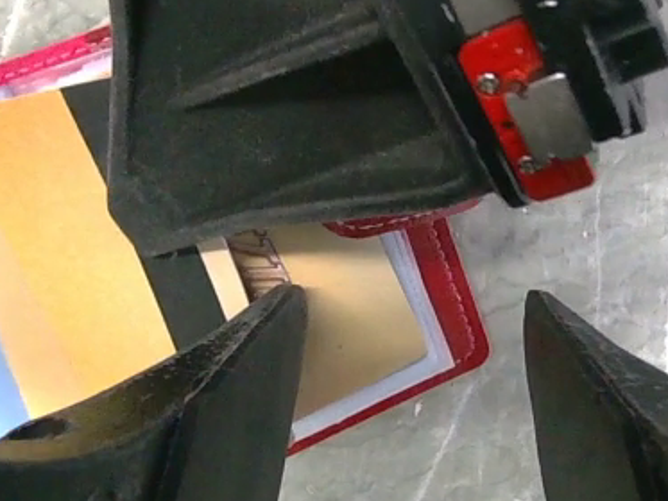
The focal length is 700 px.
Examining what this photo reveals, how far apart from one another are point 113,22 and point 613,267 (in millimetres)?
137

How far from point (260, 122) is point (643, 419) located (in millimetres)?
68

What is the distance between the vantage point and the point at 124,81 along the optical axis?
0.11 meters

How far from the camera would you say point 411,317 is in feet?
0.51

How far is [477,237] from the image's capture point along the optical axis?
0.570 ft

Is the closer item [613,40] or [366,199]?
[613,40]

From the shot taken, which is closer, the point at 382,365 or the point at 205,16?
the point at 205,16

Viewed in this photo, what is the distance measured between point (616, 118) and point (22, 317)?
12.2 centimetres

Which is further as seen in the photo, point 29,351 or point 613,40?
point 29,351

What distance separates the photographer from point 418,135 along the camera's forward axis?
9.5 cm

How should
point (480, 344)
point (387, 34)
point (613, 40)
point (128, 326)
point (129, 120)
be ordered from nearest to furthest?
point (613, 40) < point (387, 34) < point (129, 120) < point (128, 326) < point (480, 344)

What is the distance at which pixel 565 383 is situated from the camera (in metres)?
0.10

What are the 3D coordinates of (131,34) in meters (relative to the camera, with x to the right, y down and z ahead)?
(-0.029, -0.032, 0.105)

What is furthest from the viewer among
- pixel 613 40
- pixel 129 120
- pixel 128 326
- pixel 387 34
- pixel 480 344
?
pixel 480 344

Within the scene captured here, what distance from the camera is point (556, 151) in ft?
0.23

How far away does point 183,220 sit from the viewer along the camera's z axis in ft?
0.41

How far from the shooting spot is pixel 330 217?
4.24 inches

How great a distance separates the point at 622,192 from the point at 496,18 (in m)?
0.13

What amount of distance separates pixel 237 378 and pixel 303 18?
0.05 metres

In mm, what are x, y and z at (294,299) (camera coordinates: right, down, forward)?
(-8, 10, 142)

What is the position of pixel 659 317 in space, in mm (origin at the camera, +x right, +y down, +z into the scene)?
(91, 19, 187)

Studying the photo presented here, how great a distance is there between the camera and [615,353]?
103 mm

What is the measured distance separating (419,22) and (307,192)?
45 millimetres
